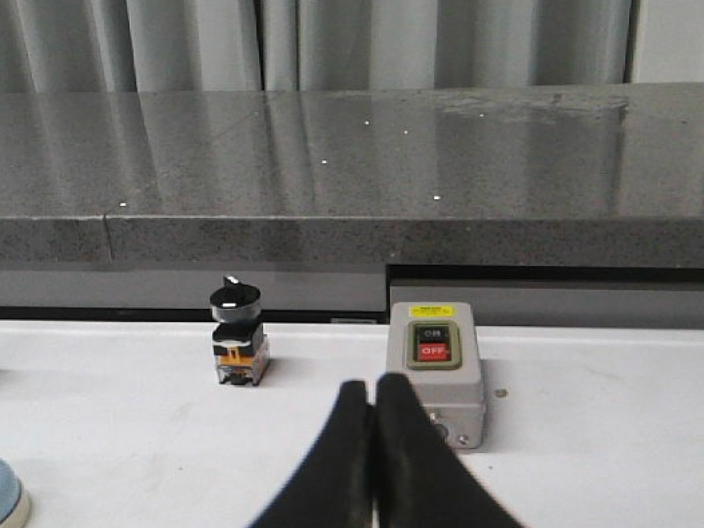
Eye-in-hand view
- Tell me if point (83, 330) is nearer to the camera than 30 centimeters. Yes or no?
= No
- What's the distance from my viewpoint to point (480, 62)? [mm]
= 1114
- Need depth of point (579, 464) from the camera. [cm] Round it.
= 38
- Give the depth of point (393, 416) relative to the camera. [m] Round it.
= 0.10
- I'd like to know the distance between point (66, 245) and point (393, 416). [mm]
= 500
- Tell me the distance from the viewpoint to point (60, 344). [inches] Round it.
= 21
